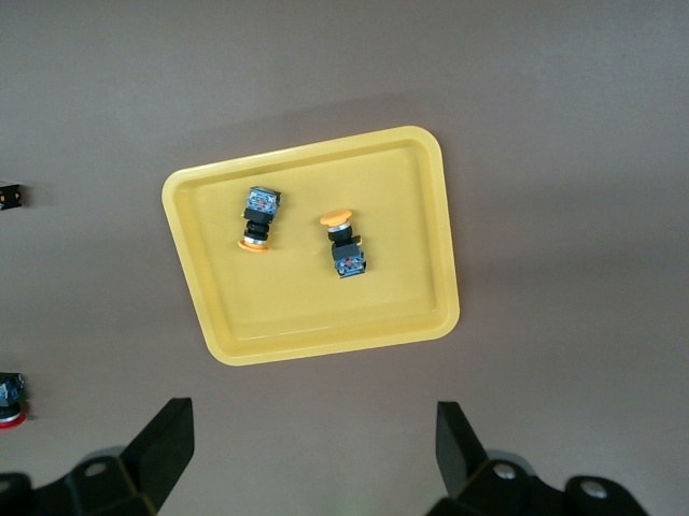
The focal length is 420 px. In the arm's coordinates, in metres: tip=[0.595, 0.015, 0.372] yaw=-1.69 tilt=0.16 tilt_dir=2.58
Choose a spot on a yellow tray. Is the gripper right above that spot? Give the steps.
Yellow tray: at (278, 303)
Going straight down, the gripper lands at: (356, 229)
Offset right in the picture ~ -0.107 m
Offset up in the picture ~ -0.102 m
Picture right, in the arm's axes = (cos(yaw), sin(yaw)) = (cos(-1.69), sin(-1.69)) = (-0.119, -0.993)
Picture up, in the arm's axes = (-sin(yaw), cos(yaw)) = (0.993, -0.119)
Move = offset right * picture right + offset up * picture up = -0.107 * (-0.119, -0.993) + (-0.102) * (0.993, -0.119) = (-0.089, 0.118) m
New position = tip + move = (0.595, 0.015) + (-0.089, 0.118) = (0.506, 0.133) m
Distance to move = sqrt((-0.089)**2 + 0.118**2) = 0.148 m
Lined up (within 0.02 m)? 0.148 >= 0.02, so no
